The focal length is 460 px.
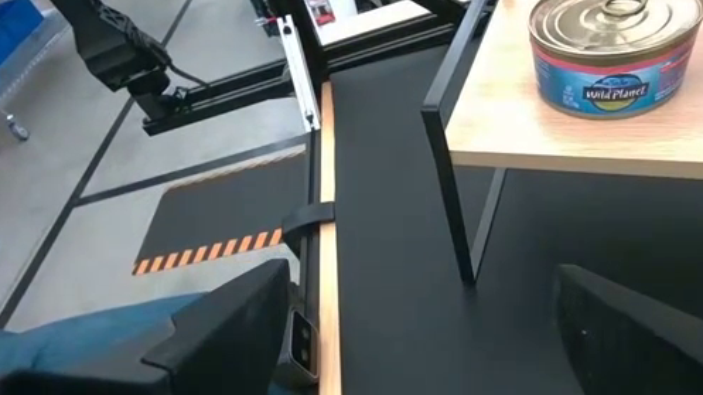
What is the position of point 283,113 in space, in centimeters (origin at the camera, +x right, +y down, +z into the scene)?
(-35.1, -43.7, 242.8)

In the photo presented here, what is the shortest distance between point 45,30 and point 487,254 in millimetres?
4777

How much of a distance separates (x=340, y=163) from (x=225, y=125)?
7.062ft

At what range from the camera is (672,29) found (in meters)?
0.212

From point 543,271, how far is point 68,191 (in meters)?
2.814

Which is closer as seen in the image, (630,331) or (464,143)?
(630,331)

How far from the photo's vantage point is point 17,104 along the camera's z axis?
12.467ft

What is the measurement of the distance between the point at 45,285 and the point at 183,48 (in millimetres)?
1767

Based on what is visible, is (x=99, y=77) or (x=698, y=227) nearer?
(x=698, y=227)

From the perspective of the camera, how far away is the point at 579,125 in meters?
0.246

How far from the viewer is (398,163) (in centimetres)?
49.6

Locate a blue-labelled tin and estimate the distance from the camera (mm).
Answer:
(617, 36), 223 mm

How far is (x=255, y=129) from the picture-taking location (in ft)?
7.914

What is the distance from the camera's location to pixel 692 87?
0.236 meters

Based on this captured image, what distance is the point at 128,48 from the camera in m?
0.616

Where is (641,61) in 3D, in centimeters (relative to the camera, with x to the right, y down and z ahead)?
(14.1, -6.6, 21.1)

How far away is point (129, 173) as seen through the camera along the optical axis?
8.272 ft

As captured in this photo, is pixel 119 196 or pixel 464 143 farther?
pixel 119 196
